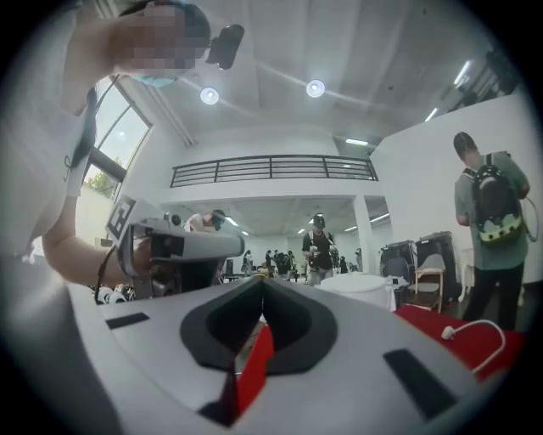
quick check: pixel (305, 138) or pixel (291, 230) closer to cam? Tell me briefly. Pixel (305, 138), by the look of it.
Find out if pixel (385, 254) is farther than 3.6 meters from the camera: no
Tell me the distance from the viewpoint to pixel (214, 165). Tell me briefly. Somewhere near 3.19 meters.
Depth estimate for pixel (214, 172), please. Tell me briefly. Looks like 3.14 meters.
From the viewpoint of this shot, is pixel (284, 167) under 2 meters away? no
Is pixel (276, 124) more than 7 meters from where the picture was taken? no
